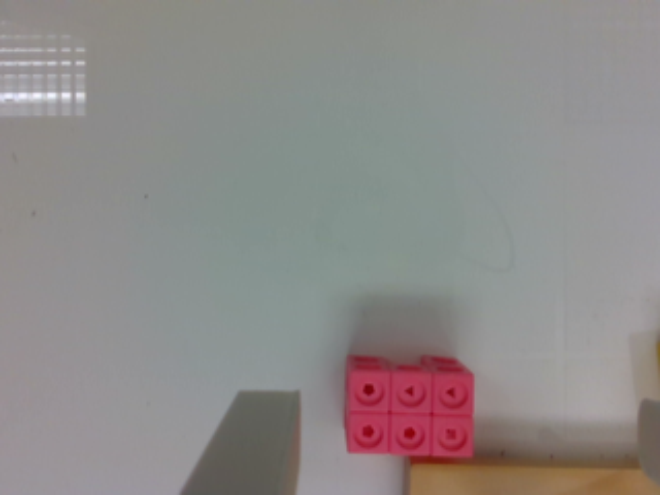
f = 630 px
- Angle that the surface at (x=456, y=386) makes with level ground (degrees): 10°
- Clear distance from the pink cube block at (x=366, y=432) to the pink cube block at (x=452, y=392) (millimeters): 20 millimetres
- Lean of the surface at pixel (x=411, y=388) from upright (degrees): 89°
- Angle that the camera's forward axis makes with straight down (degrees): 1°
